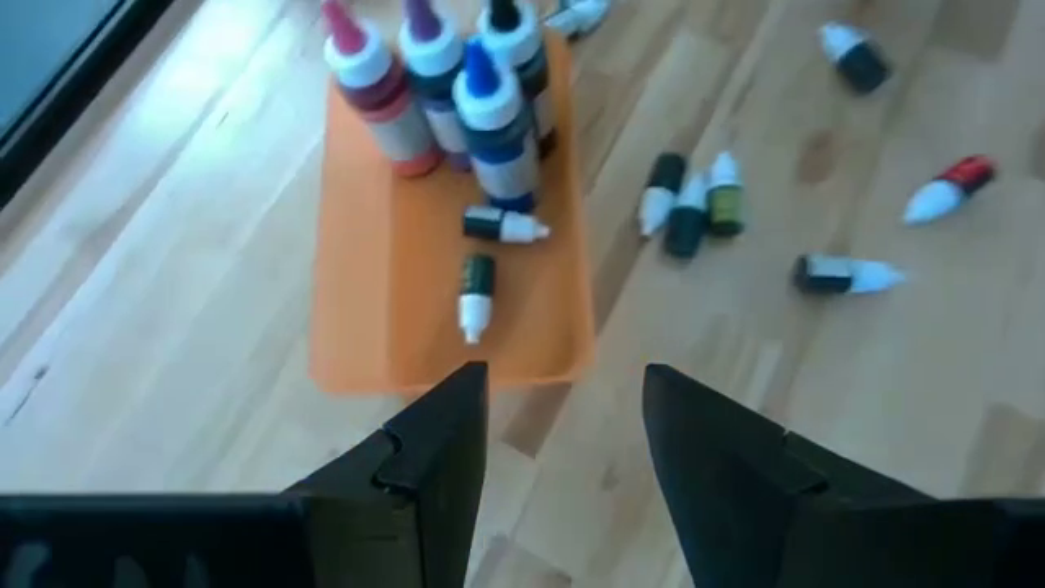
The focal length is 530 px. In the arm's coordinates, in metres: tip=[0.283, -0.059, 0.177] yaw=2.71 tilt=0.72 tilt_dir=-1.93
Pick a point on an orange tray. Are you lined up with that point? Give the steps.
Orange tray: at (373, 280)
Spot straight below the gripper: (568, 458)
Offset right in the picture ≈ -0.113 m
Offset up in the picture ≈ 0.103 m
Picture right, in the arm's axes = (cos(yaw), sin(yaw)) = (cos(2.71), sin(2.71)) = (-0.908, 0.418)
Picture up, in the arm's axes = (-sin(yaw), cos(yaw)) = (-0.418, -0.908)
Move = offset right · picture right + offset up · picture up = -0.113 · (-0.908, 0.418) + 0.103 · (-0.418, -0.908) = (0.060, -0.141) m
Goal = tip + move = (0.283, -0.059) + (0.060, -0.141) = (0.343, -0.200) m
Distance to move = √(0.060² + (-0.141)²) = 0.153 m
Lined up (within 0.02 m)? 0.153 ≥ 0.02, so no
